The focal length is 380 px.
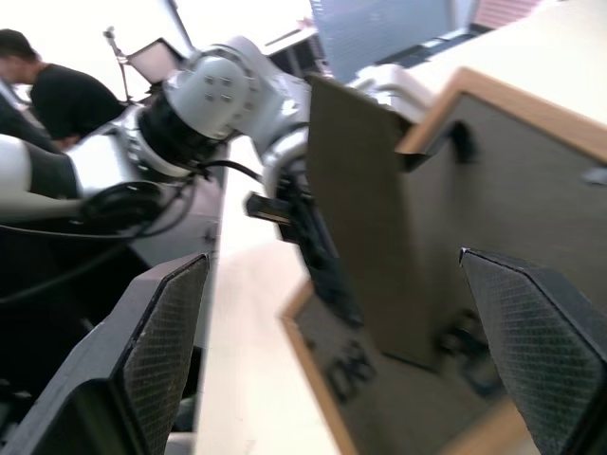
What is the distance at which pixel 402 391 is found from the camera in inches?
6.69

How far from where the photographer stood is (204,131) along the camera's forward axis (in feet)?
0.920

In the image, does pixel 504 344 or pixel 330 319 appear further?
pixel 330 319

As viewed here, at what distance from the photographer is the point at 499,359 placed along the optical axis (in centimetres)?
8.5

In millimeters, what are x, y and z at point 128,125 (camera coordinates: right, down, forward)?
(-136, -81, 298)

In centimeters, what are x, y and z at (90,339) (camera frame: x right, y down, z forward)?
(-3.5, 1.9, 6.3)

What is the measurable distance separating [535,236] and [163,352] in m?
0.145

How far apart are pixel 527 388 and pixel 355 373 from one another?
12.8cm

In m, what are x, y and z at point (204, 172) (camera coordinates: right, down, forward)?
(-0.083, -0.049, 0.332)

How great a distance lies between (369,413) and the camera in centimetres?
18.0

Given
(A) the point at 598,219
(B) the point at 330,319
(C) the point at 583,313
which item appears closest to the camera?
(C) the point at 583,313

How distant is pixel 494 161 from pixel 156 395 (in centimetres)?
16.7

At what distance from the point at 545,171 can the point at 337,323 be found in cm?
12.6

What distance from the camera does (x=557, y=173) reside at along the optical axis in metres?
0.152

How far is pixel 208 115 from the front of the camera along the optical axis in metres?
0.271

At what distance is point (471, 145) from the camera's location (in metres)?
0.180

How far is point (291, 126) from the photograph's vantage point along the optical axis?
0.835 feet

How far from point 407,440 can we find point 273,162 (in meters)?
0.165

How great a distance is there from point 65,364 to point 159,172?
27.3 cm

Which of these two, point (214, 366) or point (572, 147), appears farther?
point (214, 366)

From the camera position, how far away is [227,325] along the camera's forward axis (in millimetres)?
357

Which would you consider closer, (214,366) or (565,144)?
(565,144)

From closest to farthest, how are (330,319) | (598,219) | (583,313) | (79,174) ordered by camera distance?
(583,313)
(598,219)
(330,319)
(79,174)
